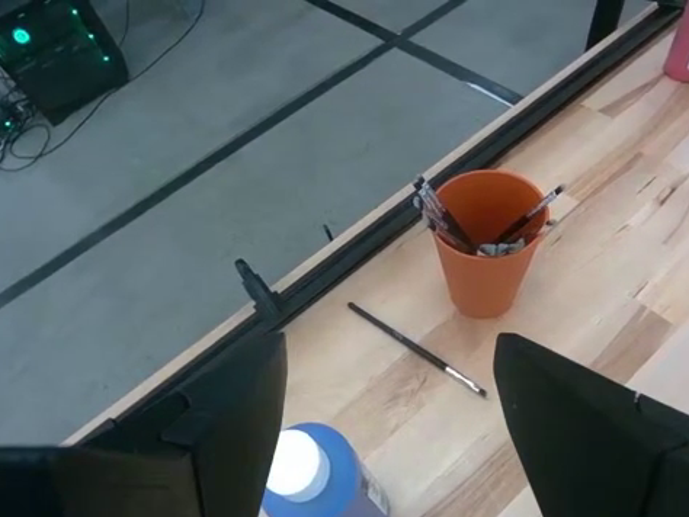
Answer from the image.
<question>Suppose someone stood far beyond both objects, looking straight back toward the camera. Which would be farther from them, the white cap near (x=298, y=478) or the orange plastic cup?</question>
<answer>the white cap</answer>
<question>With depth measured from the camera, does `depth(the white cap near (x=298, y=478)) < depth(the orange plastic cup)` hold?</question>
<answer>yes</answer>
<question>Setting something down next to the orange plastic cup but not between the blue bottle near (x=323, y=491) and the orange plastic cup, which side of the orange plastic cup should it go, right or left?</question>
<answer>right</answer>
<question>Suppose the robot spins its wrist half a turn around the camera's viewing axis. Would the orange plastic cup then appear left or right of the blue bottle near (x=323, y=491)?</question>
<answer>left</answer>
